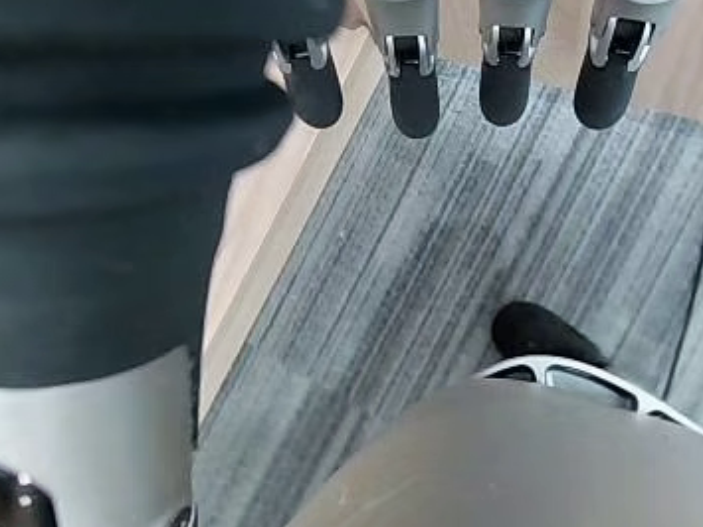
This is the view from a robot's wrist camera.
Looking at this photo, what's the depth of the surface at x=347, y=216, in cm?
63.5 cm

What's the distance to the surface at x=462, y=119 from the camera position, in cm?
61.5 cm

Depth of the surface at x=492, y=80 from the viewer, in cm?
20.2 cm

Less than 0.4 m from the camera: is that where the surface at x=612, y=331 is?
No

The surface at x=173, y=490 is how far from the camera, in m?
0.091 m

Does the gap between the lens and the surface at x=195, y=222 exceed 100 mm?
No

